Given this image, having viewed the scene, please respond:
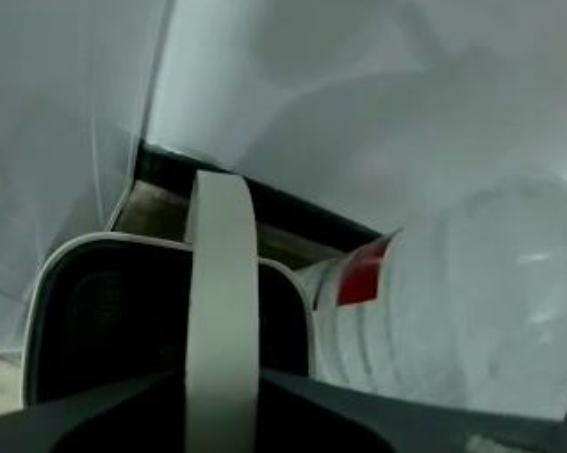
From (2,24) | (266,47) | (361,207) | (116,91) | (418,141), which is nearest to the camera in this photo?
(2,24)

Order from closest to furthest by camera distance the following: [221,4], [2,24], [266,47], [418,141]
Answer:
[2,24] < [221,4] < [266,47] < [418,141]

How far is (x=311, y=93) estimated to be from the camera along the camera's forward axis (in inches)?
11.07

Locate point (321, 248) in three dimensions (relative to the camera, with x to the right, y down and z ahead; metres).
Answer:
(0.081, 0.046, 0.574)

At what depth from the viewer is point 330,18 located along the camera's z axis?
8.31 inches

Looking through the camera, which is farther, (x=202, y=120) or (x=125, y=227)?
(x=125, y=227)

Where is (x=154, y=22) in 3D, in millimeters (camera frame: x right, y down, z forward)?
(-94, -168, 169)

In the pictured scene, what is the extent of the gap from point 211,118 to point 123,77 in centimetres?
14.9

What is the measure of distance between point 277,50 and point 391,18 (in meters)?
0.11

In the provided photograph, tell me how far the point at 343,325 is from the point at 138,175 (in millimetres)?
355

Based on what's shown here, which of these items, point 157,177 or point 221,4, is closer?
point 221,4

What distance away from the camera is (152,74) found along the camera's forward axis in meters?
0.24

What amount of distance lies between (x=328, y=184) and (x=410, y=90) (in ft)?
0.60

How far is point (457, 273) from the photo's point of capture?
8.01 inches

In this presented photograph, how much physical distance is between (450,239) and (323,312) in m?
0.15

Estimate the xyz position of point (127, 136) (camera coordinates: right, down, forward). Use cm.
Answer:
(-15.9, -9.7, 24.1)

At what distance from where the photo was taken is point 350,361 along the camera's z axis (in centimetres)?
25.4

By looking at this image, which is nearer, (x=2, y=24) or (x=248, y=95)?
(x=2, y=24)

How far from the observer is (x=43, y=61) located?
0.226 ft

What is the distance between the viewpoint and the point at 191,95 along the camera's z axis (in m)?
0.28

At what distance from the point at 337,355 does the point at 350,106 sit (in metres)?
0.27

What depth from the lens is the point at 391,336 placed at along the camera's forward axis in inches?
9.09

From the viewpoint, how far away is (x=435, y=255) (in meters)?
0.22
